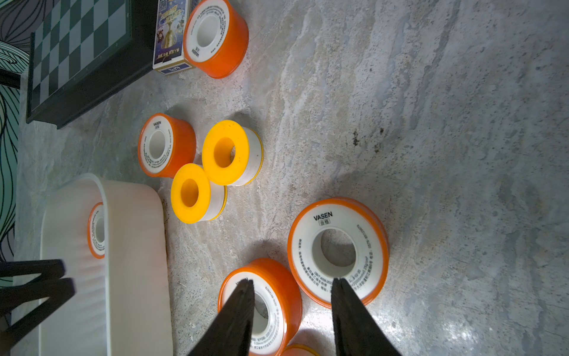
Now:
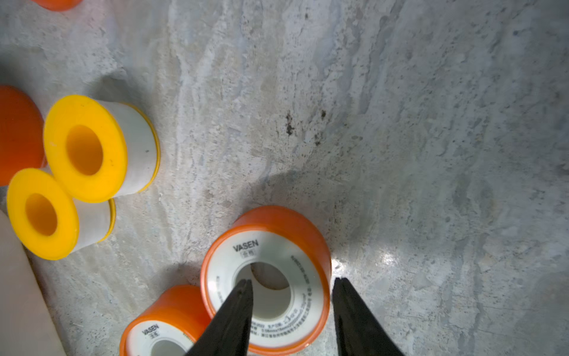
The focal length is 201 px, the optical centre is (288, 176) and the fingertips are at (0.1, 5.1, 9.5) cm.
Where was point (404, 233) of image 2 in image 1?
[453, 224]
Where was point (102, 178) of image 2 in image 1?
[231, 169]
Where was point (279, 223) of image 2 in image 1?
[347, 202]
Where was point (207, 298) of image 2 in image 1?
[290, 257]
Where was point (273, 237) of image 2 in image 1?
[344, 209]
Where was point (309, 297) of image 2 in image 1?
[370, 260]
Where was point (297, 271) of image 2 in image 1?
[361, 237]
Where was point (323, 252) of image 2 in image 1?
[382, 229]
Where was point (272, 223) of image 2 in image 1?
[342, 200]
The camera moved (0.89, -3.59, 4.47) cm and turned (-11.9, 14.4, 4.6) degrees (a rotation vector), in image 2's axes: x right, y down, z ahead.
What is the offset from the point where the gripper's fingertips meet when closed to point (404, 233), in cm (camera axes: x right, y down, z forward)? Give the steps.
In image 1: (453, 224)
Lens distortion: small
With the camera's turn undone = (453, 224) rotated by (11.9, -14.4, -4.6) degrees = (381, 168)
Shift in y = 168 − 233 = -65 px
Pixels from centre = 168 − 176 = -8 px
Depth = (focal length × move down − pixels from centre × move ahead) ÷ shift = (201 × (-3.59) − (-8) × 4.47) ÷ (-65) = (-721.59 − (-35.76)) ÷ (-65) = -685.83 ÷ (-65) = 10.6 cm
Right of the camera ≈ 6.1 cm
Down from the camera ≈ 2.8 cm
From the fingertips = (right, down, depth) − fingertips = (6.1, 2.8, 10.6) − (0.1, 5.1, 9.5) = (6.0, -2.3, 1.1) cm
Is that point where the fingertips would close? no
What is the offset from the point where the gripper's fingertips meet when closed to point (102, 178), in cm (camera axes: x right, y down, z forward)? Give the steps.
In image 1: (231, 169)
Lens distortion: small
With the camera's turn undone = (231, 169) rotated by (11.9, -14.4, -4.6) degrees = (166, 130)
Shift in x = 166 − 102 = 64 px
Pixels from centre = 166 − 288 = -122 px
Depth = (focal length × move right − pixels from centre × move ahead) ÷ shift = (201 × 0.89 − (-122) × 4.47) ÷ 64 = (178.89 − (-545.34)) ÷ 64 = 724.23 ÷ 64 = 11.3 cm
Right of the camera = (x − centre x) × depth ÷ focal length = (102 − 288) × 11.3 ÷ 201 = -10.5 cm
Down from the camera = (y − centre y) × depth ÷ focal length = (178 − 176) × 11.3 ÷ 201 = 0.1 cm
From the fingertips = (right, down, depth) − fingertips = (-10.5, 0.1, 11.3) − (0.1, 5.1, 9.5) = (-10.6, -5.0, 1.8) cm
Is that point where the fingertips would close? no
